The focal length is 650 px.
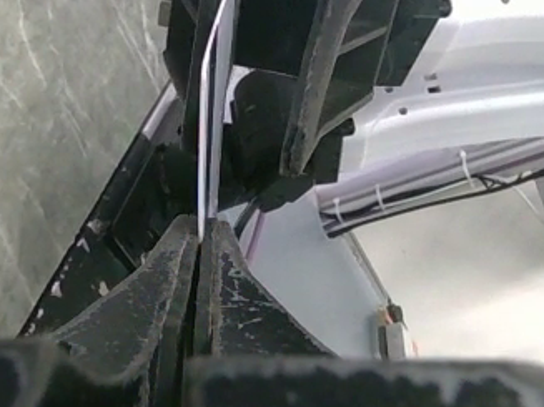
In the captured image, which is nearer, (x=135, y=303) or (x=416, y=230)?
(x=135, y=303)

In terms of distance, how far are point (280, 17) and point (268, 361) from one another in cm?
19.5

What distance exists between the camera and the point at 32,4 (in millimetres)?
431

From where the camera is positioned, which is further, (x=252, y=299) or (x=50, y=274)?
(x=50, y=274)

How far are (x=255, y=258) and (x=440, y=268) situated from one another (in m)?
0.517

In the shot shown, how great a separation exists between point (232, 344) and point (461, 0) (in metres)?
0.305

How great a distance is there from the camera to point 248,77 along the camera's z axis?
1.468ft

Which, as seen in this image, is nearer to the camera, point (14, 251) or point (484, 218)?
point (14, 251)

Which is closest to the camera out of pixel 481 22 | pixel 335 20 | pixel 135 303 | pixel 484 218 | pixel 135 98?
pixel 135 303

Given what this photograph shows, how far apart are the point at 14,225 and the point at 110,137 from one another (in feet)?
0.427

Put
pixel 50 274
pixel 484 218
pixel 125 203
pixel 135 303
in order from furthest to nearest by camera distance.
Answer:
pixel 484 218
pixel 125 203
pixel 50 274
pixel 135 303

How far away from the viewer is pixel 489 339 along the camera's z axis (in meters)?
1.101

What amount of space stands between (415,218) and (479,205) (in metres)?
0.099

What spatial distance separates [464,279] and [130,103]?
72.2cm

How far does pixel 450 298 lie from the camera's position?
1076mm

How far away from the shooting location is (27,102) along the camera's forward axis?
39.6 cm

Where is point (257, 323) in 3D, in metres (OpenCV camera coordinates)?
(-0.002, 0.016, 0.087)

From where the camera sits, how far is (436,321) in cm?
109.4

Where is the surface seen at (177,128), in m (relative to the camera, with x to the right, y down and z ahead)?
(-0.080, -0.063, 0.544)

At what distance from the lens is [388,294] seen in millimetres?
1074

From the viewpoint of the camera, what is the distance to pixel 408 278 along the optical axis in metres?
1.064

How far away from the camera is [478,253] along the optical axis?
104.4 centimetres

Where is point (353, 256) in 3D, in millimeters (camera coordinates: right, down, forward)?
(110, 72, 910)
